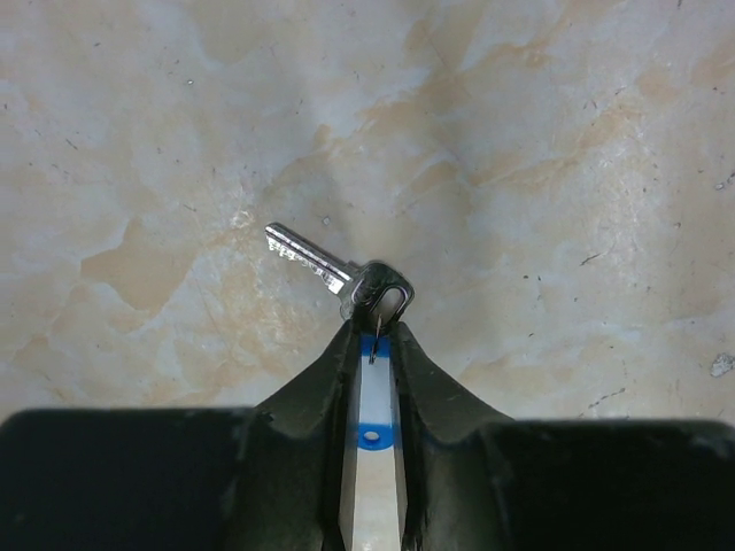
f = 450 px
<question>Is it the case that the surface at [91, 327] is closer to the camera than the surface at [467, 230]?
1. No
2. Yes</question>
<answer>1. No</answer>
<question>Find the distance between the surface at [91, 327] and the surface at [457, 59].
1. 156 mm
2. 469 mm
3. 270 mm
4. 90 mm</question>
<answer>1. 156 mm</answer>
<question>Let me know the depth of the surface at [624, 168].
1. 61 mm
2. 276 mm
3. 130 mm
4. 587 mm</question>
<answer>3. 130 mm</answer>
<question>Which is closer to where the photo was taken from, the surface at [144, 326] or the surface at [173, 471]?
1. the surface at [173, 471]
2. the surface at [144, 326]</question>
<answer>1. the surface at [173, 471]</answer>
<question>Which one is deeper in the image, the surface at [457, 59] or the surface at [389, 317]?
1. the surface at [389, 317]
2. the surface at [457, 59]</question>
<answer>1. the surface at [389, 317]</answer>
